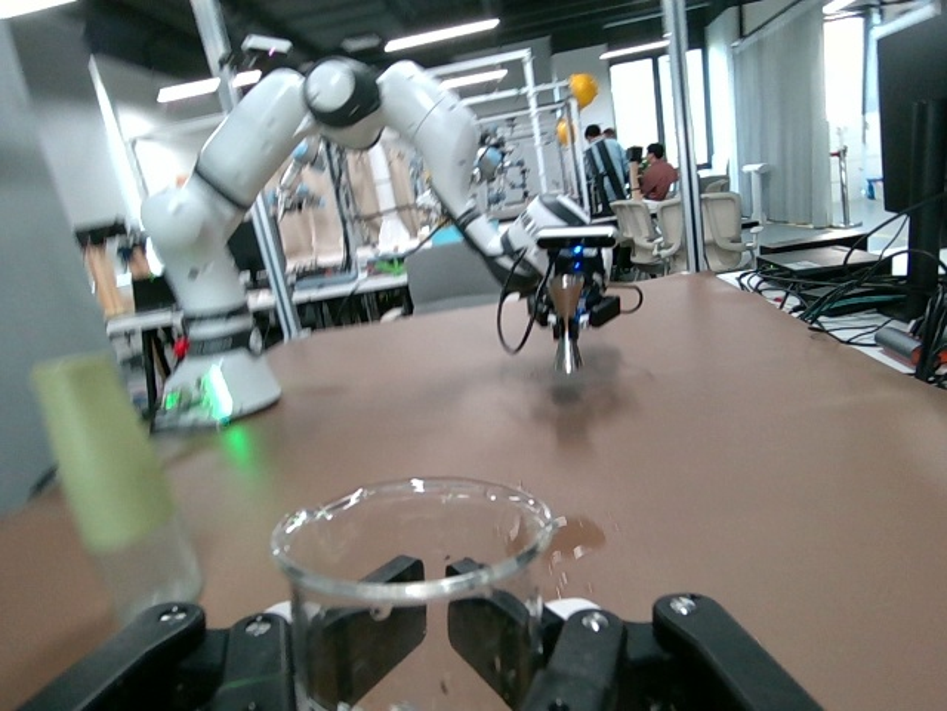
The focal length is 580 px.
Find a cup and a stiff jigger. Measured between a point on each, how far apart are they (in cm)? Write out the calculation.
Cup: pixel (419, 603), depth ~ 9.6 cm
Stiff jigger: pixel (567, 285), depth ~ 79.3 cm
Difference in the image plane ~ 19.6 cm
Depth difference = 79.3 - 9.6 = 69.7 cm
Total distance = sqrt(difference in the image plane**2 + depth difference**2) = sqrt(19.6**2 + 69.7**2) = 72.4 cm
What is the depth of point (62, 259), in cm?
164.3
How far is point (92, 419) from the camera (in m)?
0.445
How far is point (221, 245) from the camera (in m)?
0.945
